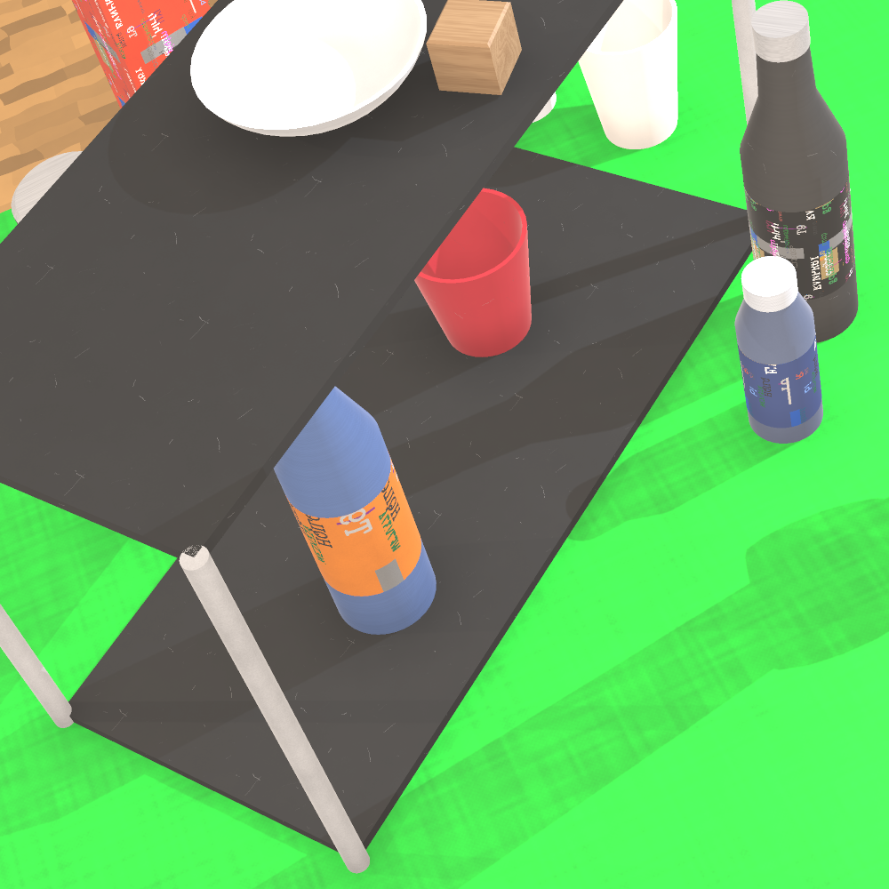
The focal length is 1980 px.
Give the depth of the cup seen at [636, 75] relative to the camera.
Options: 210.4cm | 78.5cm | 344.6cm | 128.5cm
128.5cm

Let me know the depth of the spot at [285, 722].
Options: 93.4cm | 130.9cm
93.4cm

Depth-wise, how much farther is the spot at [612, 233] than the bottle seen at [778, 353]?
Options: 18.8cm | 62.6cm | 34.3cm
18.8cm

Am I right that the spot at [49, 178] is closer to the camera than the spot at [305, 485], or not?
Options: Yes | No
No

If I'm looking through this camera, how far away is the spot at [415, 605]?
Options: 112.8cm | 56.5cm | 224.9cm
112.8cm

